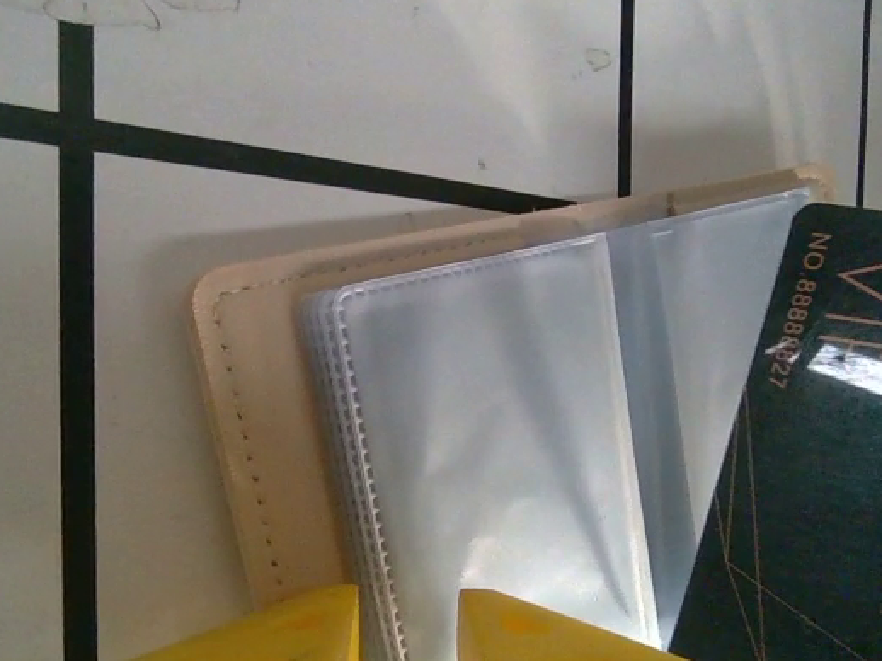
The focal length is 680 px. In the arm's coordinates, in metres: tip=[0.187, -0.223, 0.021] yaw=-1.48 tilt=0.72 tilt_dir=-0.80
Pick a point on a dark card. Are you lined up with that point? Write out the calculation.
Dark card: at (814, 600)
Spot straight below the gripper: (384, 607)
Offset right in the image ≈ 0.073 m
Offset up in the image ≈ -0.007 m
Image right, in the arm's axes = (cos(yaw), sin(yaw)) = (cos(-1.48), sin(-1.48)) = (0.091, -0.996)
Image up, in the arm's axes = (-sin(yaw), cos(yaw)) = (0.996, 0.091)
Move = offset right × image right + offset up × image up = 0.073 × (0.091, -0.996) + (-0.007) × (0.996, 0.091) = (0.000, -0.073) m
New position = tip + move = (0.187, -0.223) + (0.000, -0.073) = (0.187, -0.296) m
Distance to move = √(0.000² + (-0.073)²) = 0.073 m
Lined up (within 0.02 m)? 0.073 ≥ 0.02, so no
